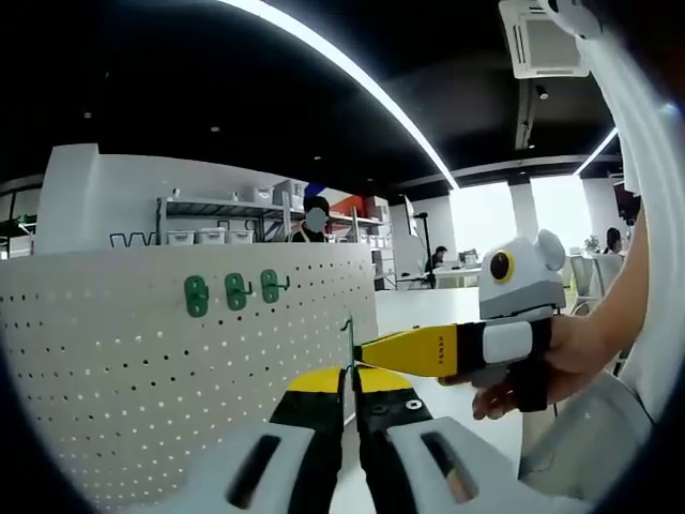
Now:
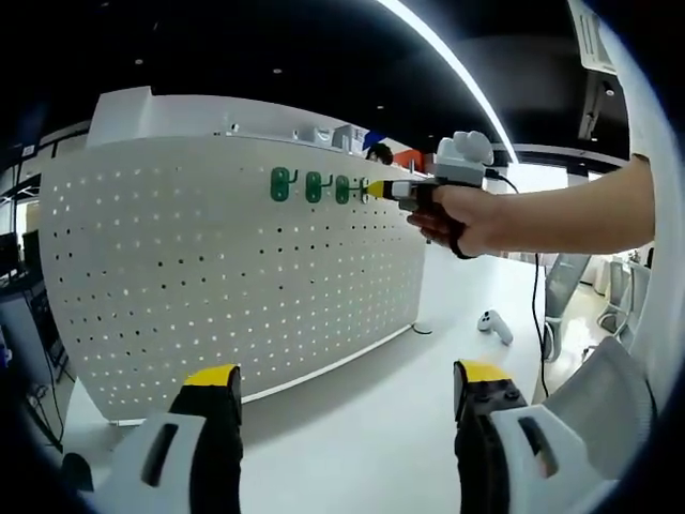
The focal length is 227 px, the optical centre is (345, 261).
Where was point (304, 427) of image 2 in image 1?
out of view
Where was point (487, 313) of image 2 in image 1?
hidden
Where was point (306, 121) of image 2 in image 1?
[245, 180]
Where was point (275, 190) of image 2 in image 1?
[192, 303]
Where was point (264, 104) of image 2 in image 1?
[204, 164]
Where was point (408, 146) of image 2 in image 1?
[348, 192]
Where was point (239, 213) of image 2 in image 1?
[159, 338]
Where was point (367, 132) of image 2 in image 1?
[307, 185]
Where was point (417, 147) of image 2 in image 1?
[358, 192]
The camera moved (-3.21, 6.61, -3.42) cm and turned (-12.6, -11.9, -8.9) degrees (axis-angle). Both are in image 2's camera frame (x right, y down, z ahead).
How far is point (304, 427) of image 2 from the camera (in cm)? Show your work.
Same point in image 1: out of view, so can't triangulate
Depth ≈ 25.2 cm
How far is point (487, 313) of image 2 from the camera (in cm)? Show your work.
Same point in image 1: hidden, so can't triangulate
Depth ≈ 52.0 cm
